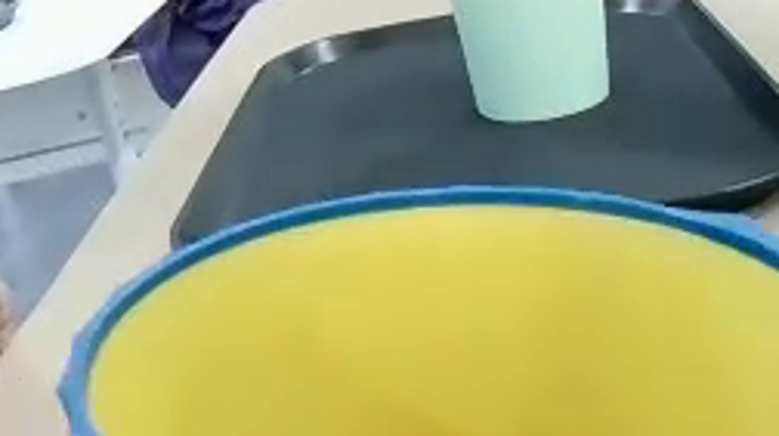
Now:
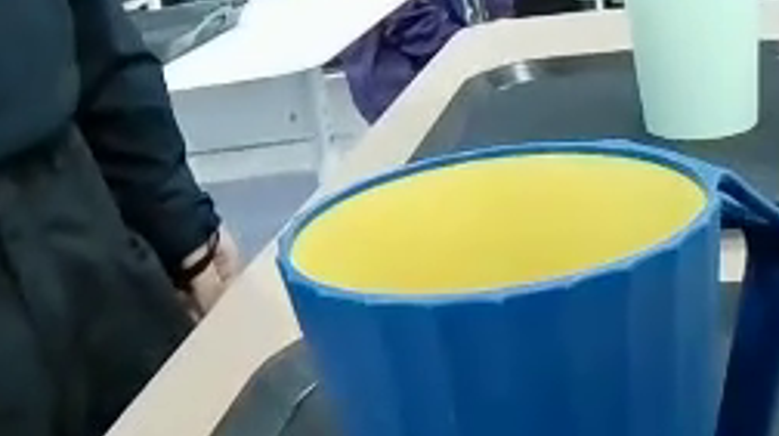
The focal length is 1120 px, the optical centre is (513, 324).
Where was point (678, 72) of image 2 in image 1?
[511, 38]
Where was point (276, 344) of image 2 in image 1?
out of view
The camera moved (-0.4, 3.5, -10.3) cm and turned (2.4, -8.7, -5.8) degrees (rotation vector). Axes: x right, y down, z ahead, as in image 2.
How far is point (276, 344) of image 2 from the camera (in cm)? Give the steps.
Match in image 1: out of view, so can't triangulate
Depth ≈ 43.3 cm
